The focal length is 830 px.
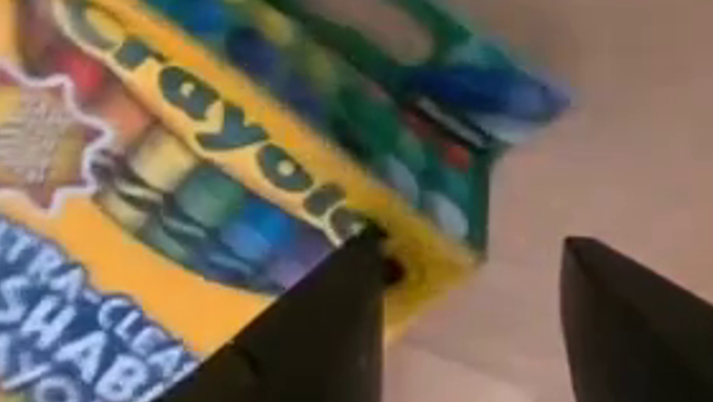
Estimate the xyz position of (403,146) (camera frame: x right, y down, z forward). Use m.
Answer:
(0.006, -0.007, 0.110)

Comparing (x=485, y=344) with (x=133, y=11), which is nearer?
(x=133, y=11)

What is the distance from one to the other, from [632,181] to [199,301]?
0.216 feet

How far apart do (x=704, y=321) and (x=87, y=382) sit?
89 millimetres

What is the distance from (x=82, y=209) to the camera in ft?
0.367

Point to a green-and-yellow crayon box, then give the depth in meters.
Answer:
(103, 189), 0.110 meters

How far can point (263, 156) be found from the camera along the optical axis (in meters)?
0.103

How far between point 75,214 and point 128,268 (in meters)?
0.010

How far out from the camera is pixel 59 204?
0.368ft

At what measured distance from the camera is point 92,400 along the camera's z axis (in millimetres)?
129

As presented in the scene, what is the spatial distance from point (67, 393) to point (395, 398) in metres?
0.057

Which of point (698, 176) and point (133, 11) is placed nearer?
point (133, 11)

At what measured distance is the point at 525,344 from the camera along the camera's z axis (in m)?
0.143

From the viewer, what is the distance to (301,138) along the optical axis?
101 millimetres

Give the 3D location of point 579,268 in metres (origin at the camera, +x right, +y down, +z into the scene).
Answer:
(0.026, 0.008, 0.096)

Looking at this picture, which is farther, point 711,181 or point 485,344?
point 485,344

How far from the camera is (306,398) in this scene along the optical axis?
0.067m

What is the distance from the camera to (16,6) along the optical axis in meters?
0.099
